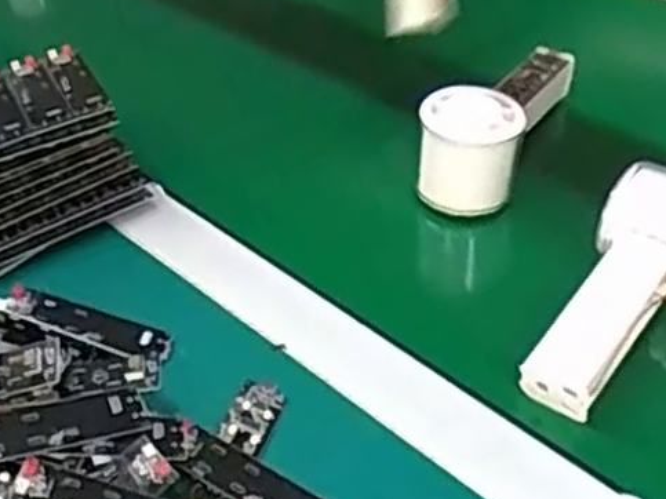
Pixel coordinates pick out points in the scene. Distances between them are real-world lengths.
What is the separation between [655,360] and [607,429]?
0.075 m

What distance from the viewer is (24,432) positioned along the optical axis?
40.6cm

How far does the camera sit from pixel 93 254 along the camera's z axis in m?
0.545

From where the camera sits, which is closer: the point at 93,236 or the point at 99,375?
the point at 99,375

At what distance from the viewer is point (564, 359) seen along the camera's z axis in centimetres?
47.1

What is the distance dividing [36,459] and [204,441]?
0.080 meters

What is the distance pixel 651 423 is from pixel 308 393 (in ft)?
0.550

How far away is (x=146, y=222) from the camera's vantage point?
581 millimetres

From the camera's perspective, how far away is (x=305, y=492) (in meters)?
0.434

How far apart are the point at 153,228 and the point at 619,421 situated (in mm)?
279

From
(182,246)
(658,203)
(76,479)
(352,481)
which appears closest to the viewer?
(76,479)

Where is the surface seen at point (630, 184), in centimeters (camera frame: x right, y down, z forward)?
(15.3, -3.5, 52.9)

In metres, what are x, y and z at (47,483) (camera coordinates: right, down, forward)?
(-0.121, 0.099, 0.396)

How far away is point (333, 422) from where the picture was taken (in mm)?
473

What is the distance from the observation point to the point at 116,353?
46.5 centimetres

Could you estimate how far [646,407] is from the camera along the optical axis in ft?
1.663

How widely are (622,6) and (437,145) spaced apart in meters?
0.682

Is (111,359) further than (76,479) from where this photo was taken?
Yes

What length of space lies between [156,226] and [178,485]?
20.6 cm

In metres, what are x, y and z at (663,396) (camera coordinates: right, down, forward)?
(0.166, 0.074, 0.522)

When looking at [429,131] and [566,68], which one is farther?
[566,68]

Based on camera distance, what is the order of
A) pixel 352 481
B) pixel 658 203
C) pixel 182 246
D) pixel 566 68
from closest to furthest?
pixel 352 481, pixel 658 203, pixel 182 246, pixel 566 68

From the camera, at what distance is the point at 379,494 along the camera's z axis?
44.2cm
